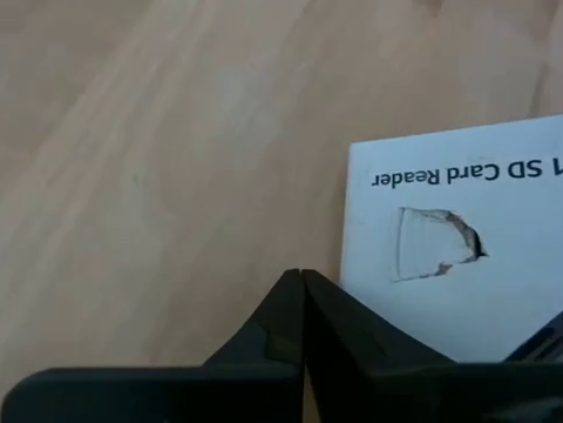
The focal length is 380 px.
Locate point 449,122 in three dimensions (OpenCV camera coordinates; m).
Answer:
(0.058, -0.030, 0.133)

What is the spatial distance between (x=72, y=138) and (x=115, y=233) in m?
0.03

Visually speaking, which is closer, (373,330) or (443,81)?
(373,330)

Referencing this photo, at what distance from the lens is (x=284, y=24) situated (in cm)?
12.8

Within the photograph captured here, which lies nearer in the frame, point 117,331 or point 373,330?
point 373,330

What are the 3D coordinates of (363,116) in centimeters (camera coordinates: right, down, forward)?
(2.7, -3.1, 12.6)

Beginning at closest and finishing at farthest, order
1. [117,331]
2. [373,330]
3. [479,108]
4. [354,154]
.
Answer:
[373,330] < [117,331] < [354,154] < [479,108]

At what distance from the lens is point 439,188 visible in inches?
4.16

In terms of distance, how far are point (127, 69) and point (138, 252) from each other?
0.06m

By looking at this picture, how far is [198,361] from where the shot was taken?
0.10 m

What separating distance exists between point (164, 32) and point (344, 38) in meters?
0.06

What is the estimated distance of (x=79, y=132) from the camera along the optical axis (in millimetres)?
103

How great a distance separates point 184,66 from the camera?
11.6 centimetres

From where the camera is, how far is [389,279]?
0.10 meters

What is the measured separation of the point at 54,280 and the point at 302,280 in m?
0.06

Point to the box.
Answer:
(496, 223)

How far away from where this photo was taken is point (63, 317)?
0.09 m

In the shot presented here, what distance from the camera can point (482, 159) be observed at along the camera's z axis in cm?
10.3
